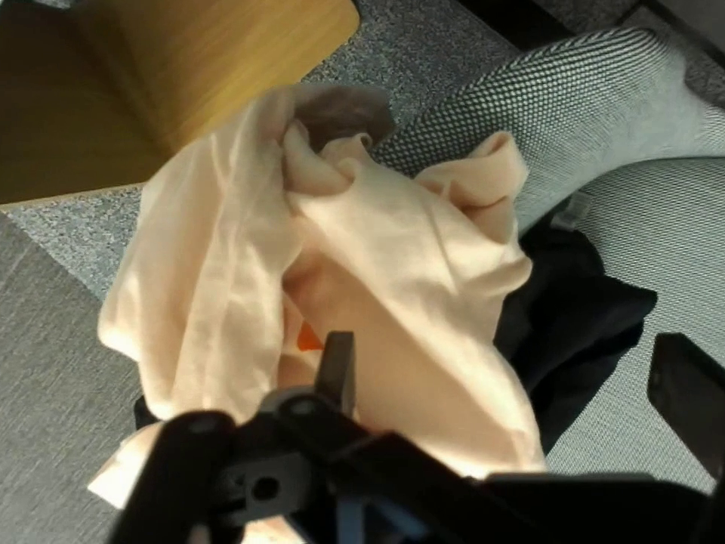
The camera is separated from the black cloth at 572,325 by 388 mm.
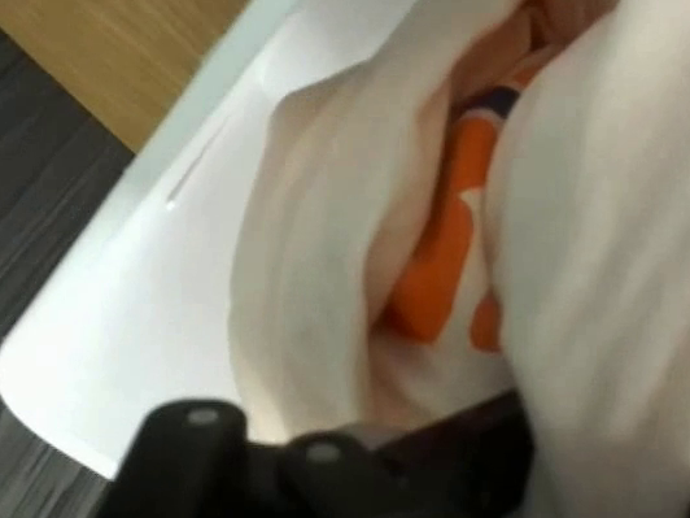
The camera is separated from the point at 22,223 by 544 mm.
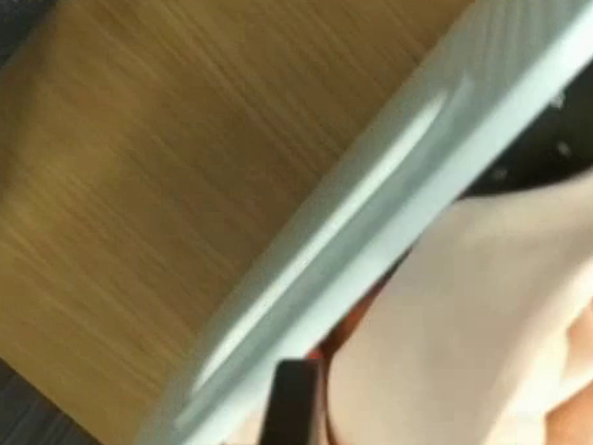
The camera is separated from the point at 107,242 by 375 mm.
